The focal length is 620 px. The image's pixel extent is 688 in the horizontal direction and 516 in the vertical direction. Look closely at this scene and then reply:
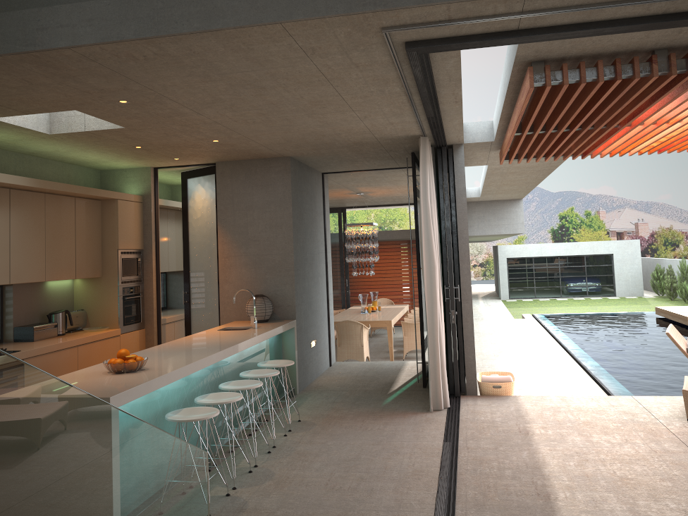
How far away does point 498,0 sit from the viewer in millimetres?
3086

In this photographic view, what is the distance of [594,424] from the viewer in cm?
607

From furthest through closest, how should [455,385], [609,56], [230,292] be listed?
[230,292] → [455,385] → [609,56]

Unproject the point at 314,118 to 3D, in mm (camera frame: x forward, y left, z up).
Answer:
(5650, 276, 1286)

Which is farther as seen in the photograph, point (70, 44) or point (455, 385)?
point (455, 385)

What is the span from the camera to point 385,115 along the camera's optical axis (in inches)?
223

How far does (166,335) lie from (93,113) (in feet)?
14.2

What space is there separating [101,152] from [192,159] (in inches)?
45.0

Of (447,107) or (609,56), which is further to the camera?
(447,107)

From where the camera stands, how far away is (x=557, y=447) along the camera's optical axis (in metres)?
5.42

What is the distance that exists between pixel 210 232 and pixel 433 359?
11.5ft

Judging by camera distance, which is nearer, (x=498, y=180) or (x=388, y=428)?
(x=388, y=428)

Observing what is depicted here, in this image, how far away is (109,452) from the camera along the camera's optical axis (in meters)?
1.43

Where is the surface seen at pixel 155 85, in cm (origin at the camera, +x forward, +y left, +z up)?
(437, 135, 123)

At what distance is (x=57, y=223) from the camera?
6833mm

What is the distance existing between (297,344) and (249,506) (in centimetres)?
352

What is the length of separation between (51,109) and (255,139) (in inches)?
84.8

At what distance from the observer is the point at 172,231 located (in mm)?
9519

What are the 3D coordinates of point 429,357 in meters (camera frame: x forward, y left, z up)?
(6.68, -0.90, -1.05)

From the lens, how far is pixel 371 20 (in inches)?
129

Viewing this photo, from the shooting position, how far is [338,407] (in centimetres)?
706

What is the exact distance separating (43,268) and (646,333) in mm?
12329

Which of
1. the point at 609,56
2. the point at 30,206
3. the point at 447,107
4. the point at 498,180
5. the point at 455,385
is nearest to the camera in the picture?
the point at 609,56
